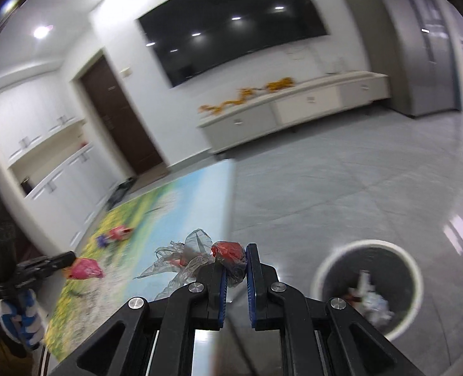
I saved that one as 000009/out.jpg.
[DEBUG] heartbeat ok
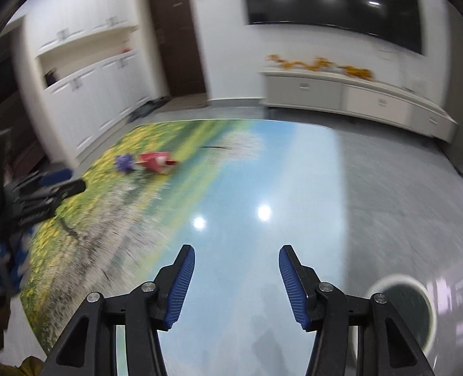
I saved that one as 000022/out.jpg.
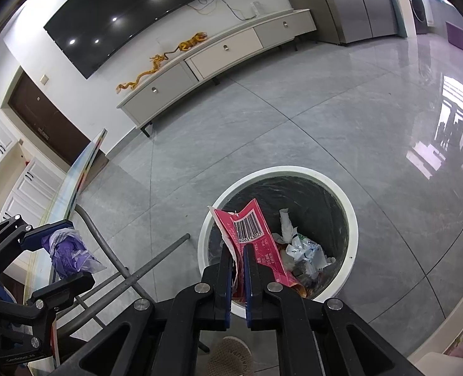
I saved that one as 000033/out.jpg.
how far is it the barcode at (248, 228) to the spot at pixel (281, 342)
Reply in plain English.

The direct distance between the barcode at (248, 228) and the spot at pixel (281, 342) works out to 0.3 feet.

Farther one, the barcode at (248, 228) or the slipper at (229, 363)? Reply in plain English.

As for the barcode at (248, 228) and the slipper at (229, 363), the farther away is the slipper.

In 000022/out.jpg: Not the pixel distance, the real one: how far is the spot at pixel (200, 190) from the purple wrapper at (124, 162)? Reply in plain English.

The distance of the spot at pixel (200, 190) from the purple wrapper at (124, 162) is about 0.6 feet.

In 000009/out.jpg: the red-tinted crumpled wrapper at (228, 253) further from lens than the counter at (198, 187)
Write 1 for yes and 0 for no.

0

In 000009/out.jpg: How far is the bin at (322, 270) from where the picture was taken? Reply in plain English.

The camera sees the bin at (322, 270) at a depth of 1.2 feet.

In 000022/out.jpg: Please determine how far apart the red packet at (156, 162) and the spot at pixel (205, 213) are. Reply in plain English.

The red packet at (156, 162) and the spot at pixel (205, 213) are 0.5 feet apart.

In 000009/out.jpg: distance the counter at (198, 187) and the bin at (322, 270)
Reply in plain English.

The counter at (198, 187) and the bin at (322, 270) are 1.1 feet apart.

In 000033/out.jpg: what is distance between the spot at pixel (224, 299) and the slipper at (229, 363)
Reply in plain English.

The distance of the spot at pixel (224, 299) from the slipper at (229, 363) is about 1.5 feet.

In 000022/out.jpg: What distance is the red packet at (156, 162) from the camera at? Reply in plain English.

The red packet at (156, 162) lies at roughly 1.0 feet from the camera.

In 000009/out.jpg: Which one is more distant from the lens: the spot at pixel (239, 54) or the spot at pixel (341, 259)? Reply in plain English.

Of the spot at pixel (239, 54) and the spot at pixel (341, 259), the more remote from the camera is the spot at pixel (239, 54).

